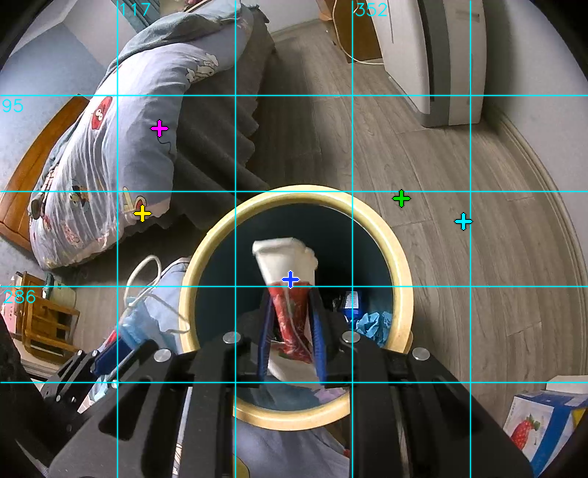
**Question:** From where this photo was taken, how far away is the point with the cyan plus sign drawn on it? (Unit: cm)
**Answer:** 40.1 cm

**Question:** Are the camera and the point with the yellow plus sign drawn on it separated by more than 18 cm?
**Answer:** yes

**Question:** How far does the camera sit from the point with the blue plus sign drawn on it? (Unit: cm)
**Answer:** 9.8 cm

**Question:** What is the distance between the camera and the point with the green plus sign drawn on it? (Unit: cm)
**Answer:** 48.6 cm

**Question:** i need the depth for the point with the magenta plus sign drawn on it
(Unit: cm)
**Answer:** 23.9 cm

